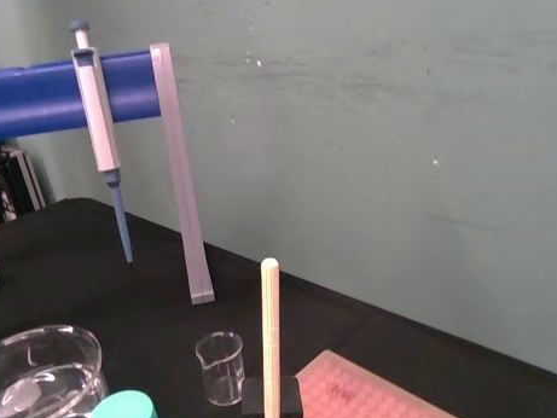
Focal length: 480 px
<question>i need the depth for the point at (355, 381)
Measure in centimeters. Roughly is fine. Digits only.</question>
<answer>34</answer>
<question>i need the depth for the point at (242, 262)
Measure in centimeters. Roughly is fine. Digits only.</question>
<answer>61</answer>
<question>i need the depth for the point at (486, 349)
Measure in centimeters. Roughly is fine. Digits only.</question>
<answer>44</answer>
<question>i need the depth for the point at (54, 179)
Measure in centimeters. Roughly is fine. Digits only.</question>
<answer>160</answer>
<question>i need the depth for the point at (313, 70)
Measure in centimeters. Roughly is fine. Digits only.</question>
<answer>77</answer>
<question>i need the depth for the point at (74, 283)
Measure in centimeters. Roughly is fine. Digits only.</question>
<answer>59</answer>
